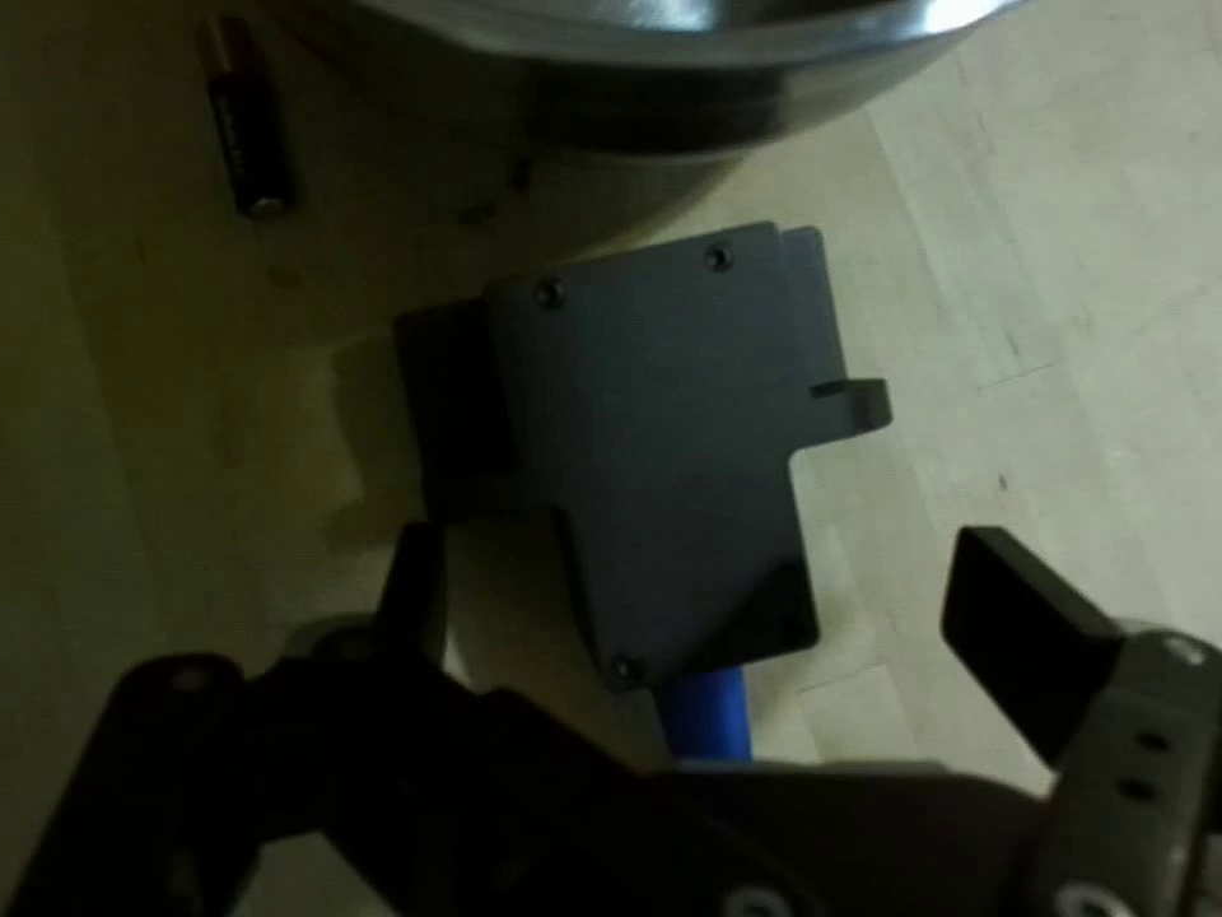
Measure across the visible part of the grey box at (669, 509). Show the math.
Actual size ≈ 8.6 cm
Opposite edges: (613, 254), (706, 671)
Size in the image = √((706 − 613)² + (671 − 254)²) = 427 px
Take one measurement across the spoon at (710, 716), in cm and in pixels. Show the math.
Actual size ≈ 1.9 cm
Opposite edges: (660, 722), (747, 712)
Size in the image = √((747 − 660)² + (722 − 712)²) = 88 px
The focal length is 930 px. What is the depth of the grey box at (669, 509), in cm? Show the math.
Depth = focal length × actual size ÷ size in the image = 930 × 8.6 ÷ 427 = 18.7 cm
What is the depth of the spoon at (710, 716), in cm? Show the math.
Depth = focal length × actual size ÷ size in the image = 930 × 1.9 ÷ 88 = 20.1 cm
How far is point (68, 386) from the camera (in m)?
0.232
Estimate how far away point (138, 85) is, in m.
0.241
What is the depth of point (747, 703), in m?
0.229
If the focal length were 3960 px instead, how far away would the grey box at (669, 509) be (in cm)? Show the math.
Depth = focal length × actual size ÷ size in the image = 3960 × 8.6 ÷ 427 = 79.8 cm
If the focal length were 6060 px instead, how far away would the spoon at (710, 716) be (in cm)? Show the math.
Depth = focal length × actual size ÷ size in the image = 6060 × 1.9 ÷ 88 = 130.8 cm
